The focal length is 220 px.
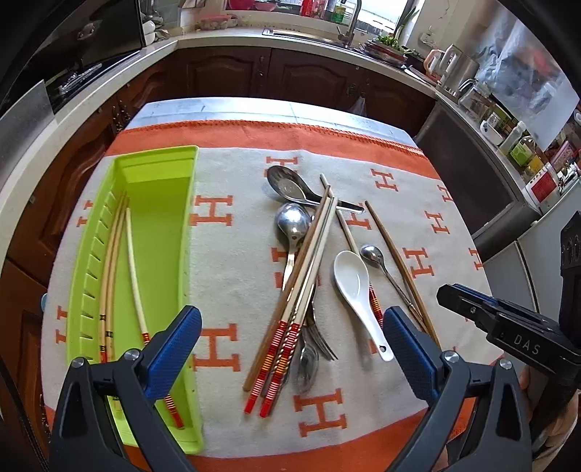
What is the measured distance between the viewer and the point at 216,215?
241 mm

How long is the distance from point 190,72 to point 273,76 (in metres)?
0.318

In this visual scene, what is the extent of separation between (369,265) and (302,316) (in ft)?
0.355

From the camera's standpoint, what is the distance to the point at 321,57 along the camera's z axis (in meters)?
0.592

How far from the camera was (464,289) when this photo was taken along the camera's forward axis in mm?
139

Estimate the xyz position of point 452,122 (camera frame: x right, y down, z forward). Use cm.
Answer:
(66.6, -50.3, 61.5)

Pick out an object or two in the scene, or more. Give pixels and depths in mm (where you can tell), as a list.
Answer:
- lime-green tray (159, 202): 232 mm
- brown chopstick (398, 264): 254 mm
- fork (322, 339): 192 mm
- white ceramic spoon (354, 286): 227 mm
- small metal spoon (371, 254): 251 mm
- kettle (450, 61)

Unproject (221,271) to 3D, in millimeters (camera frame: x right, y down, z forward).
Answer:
(-66, 24, 211)

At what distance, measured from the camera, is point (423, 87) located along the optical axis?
0.646 metres

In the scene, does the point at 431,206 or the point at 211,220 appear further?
the point at 431,206

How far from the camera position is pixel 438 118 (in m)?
0.692

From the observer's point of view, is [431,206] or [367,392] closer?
[367,392]

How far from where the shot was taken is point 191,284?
198mm

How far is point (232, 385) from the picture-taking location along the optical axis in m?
0.161

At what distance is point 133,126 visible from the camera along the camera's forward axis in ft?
1.011

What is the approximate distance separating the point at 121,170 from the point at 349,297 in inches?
12.40

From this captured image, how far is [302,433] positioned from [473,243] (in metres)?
0.420

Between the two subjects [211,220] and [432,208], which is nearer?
[211,220]
